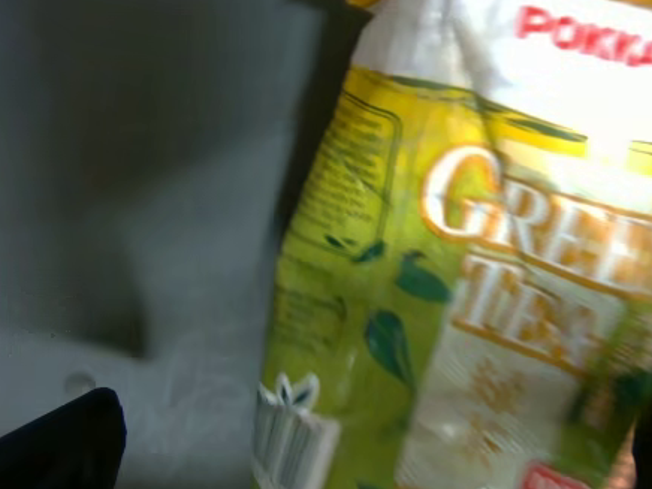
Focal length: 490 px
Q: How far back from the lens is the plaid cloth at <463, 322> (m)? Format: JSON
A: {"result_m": null}
Q: i need the depth for pixel <132, 153>
Use m. Format: JSON
A: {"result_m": 0.103}
Q: Are the camera and pixel <117, 374> less than 0.08 m apart? Format: JSON
A: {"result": false}
